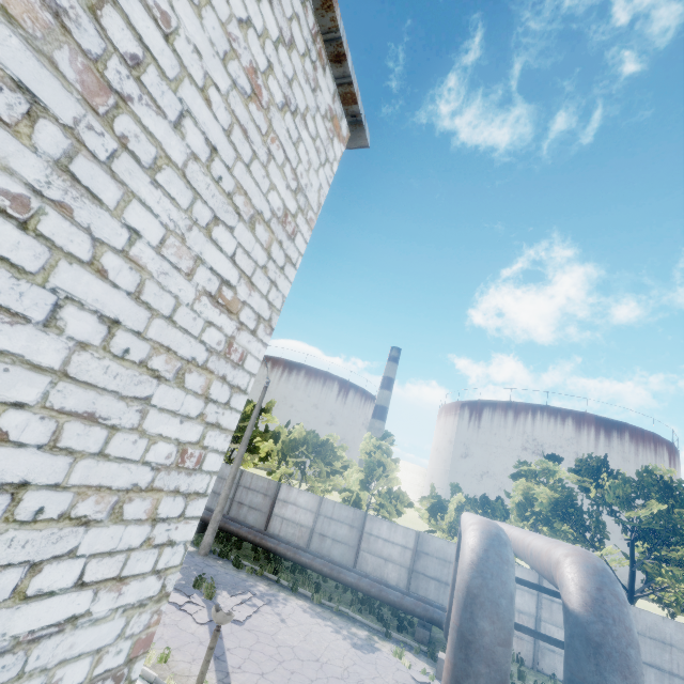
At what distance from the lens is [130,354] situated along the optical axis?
2.96 m

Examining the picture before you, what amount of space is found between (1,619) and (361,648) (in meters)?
13.6

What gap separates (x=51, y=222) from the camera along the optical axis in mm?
2307

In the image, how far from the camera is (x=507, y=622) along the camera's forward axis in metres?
3.31

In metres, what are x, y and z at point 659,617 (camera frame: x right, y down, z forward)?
(13.31, 11.52, 14.32)

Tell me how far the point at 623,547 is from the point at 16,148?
89325mm

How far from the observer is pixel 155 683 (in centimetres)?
755

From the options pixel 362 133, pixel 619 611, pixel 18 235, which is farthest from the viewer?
pixel 362 133

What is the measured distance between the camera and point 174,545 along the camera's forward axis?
3725 millimetres

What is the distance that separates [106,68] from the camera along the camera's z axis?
8.13 ft

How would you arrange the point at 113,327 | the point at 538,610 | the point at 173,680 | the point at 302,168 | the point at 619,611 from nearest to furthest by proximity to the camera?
the point at 113,327
the point at 619,611
the point at 302,168
the point at 173,680
the point at 538,610

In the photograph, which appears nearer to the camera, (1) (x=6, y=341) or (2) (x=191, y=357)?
(1) (x=6, y=341)

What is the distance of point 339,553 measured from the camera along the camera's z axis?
62.4 ft

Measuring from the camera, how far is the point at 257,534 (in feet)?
58.6

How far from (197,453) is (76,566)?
4.33 feet

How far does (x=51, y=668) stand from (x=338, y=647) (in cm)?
1214

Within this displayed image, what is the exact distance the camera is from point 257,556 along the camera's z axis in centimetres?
1784

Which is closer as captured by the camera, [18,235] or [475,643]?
[18,235]

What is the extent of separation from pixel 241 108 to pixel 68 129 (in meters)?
1.94

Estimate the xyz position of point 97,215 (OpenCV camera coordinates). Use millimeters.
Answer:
(-1828, -948, 2561)

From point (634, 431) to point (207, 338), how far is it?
92265mm

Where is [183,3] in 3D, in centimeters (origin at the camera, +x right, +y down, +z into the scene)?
(-137, -292, 295)

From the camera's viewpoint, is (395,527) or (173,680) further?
(395,527)
